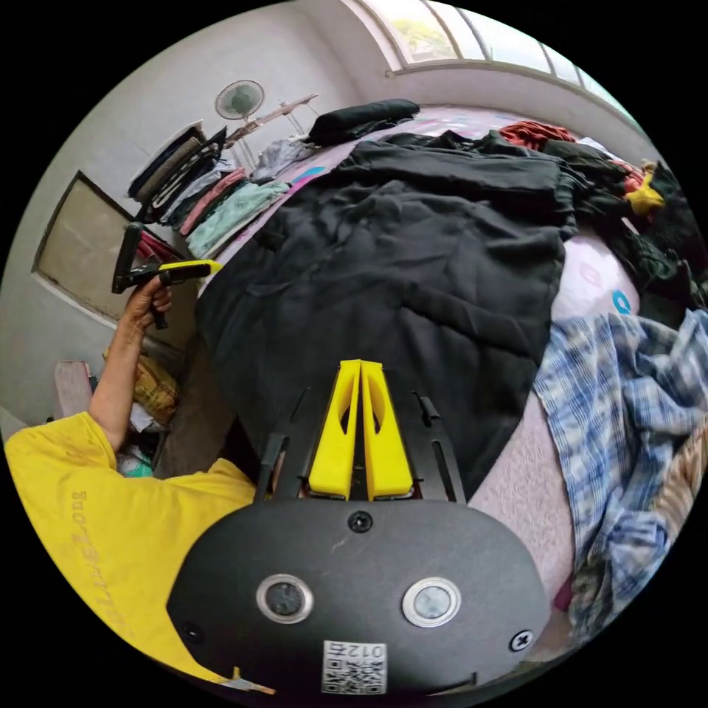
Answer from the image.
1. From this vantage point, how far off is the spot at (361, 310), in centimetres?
approx. 22.4 cm
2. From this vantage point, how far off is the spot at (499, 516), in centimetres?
approx. 12.8 cm
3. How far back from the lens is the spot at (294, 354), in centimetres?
approx. 23.2 cm
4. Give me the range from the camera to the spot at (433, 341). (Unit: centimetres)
approx. 18.3 cm
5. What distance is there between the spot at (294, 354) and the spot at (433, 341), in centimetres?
approx. 15.0 cm
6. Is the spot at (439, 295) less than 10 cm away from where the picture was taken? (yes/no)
no
